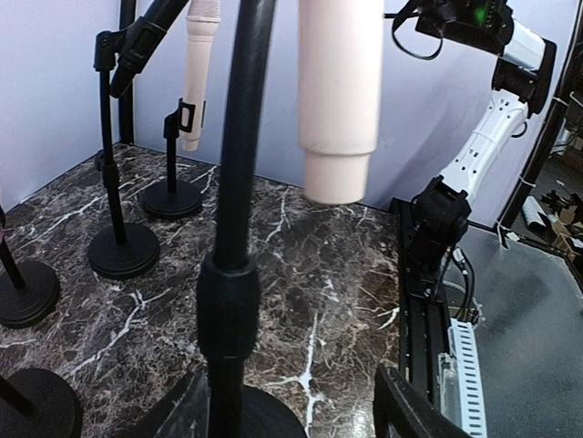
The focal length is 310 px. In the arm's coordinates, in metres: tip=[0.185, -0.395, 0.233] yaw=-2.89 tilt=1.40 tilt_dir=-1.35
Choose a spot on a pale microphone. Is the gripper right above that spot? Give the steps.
Pale microphone: pixel (203, 18)
Where the gripper would land: below the image
Gap right in the image ~ -0.126 m
Gap up in the image ~ 0.385 m
Image right, in the arm's axes = (cos(yaw), sin(yaw)) = (cos(-2.89), sin(-2.89)) = (-0.969, -0.249)
Image up, in the arm's axes = (-sin(yaw), cos(yaw)) = (0.249, -0.969)
Move = gap right * image right + gap up * image up = -0.126 * (-0.969, -0.249) + 0.385 * (0.249, -0.969) = (0.218, -0.342) m
Goal = tip + move = (0.185, -0.395) + (0.218, -0.342) = (0.403, -0.737) m
Distance to move = sqrt(0.218**2 + (-0.342)**2) = 0.406 m
Lined up (within 0.02 m)? 0.406 >= 0.02, so no
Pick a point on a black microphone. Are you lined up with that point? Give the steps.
Black microphone: pixel (147, 32)
Where the gripper would land: below the image
Gap right in the image ~ -0.158 m
Gap up in the image ~ 0.273 m
Image right, in the arm's axes = (cos(yaw), sin(yaw)) = (cos(-2.89), sin(-2.89)) = (-0.969, -0.249)
Image up, in the arm's axes = (-sin(yaw), cos(yaw)) = (0.249, -0.969)
Move = gap right * image right + gap up * image up = -0.158 * (-0.969, -0.249) + 0.273 * (0.249, -0.969) = (0.221, -0.225) m
Goal = tip + move = (0.185, -0.395) + (0.221, -0.225) = (0.406, -0.620) m
Distance to move = sqrt(0.221**2 + (-0.225)**2) = 0.315 m
Lined up (within 0.02 m)? 0.315 >= 0.02, so no
